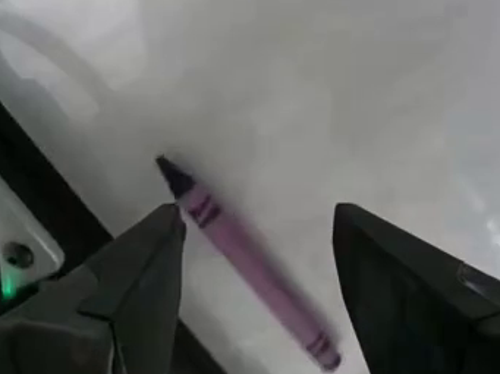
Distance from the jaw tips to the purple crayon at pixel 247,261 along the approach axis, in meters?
about 0.027 m

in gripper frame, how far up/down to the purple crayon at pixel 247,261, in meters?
down: 0.027 m

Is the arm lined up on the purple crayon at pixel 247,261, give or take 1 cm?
no

